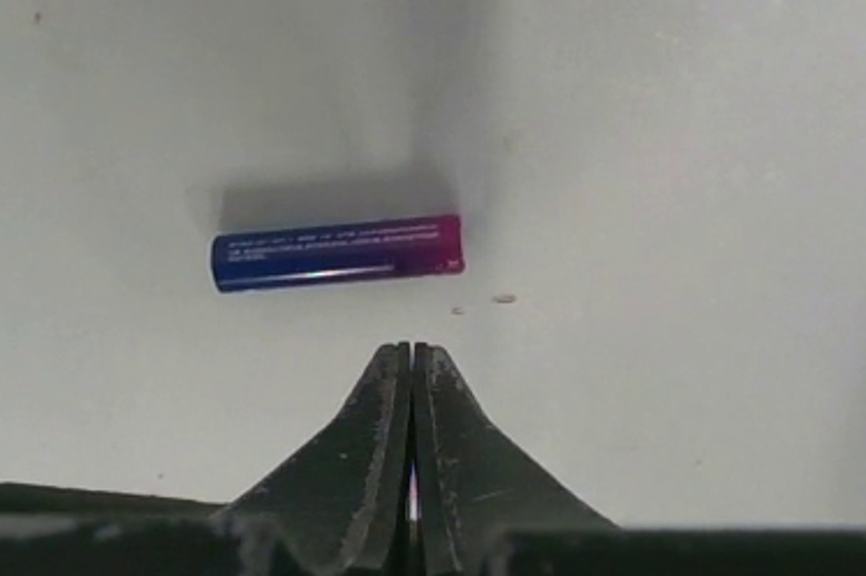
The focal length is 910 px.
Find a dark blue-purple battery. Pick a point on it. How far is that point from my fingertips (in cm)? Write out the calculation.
Where the fingertips would meet: pixel (412, 367), depth ≈ 14.9 cm
Dark blue-purple battery: pixel (422, 246), depth ≈ 15.3 cm
Forward = object depth - fingertip depth = 15.3 - 14.9 = 0.4 cm
Right of the fingertips ≈ 0.2 cm
Down from the fingertips ≈ -2.0 cm
Total distance = √(forward² + right² + down²) = √(0.4² + 0.2² + (-2.0)²) = 2.0 cm
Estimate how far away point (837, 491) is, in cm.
18.0
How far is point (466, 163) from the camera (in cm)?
15.3
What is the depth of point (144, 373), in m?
0.178
